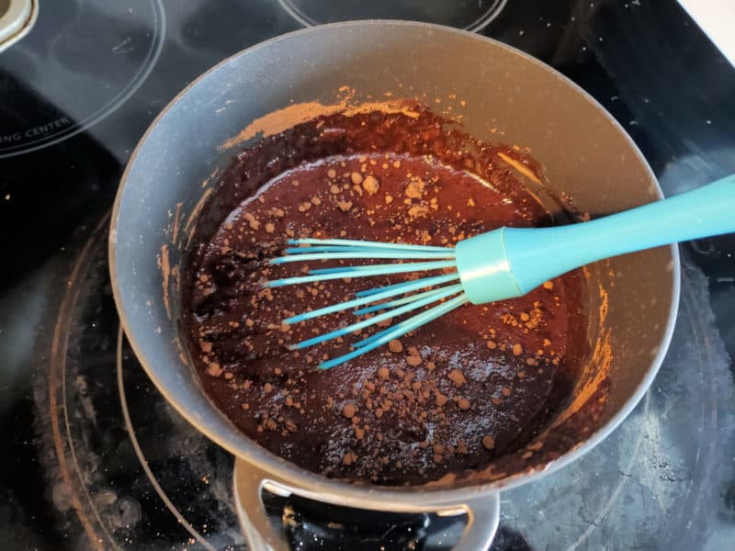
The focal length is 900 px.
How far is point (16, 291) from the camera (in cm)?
31.3
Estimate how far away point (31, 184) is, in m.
0.327
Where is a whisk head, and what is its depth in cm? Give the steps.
Position in the image: (378, 296)
Edge pixels: (265, 285), (464, 292)
Span in pixels = sqrt((464 - 265)^2 + (292 - 285)^2) = 199 px
Real span ≈ 7.0 cm
Distance from the camera = focal length * real span / span in pixels = 900 * 7.0 / 199 = 31.7 cm
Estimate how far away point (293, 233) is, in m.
0.340
